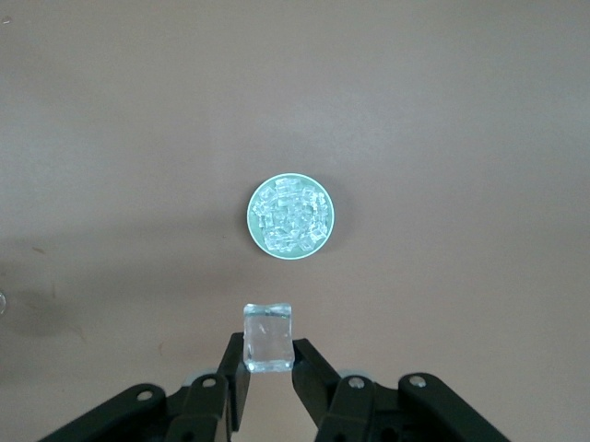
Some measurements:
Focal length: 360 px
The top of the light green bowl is fifty-two millimetres above the table.
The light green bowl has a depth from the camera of five hundred sixty-one millimetres.
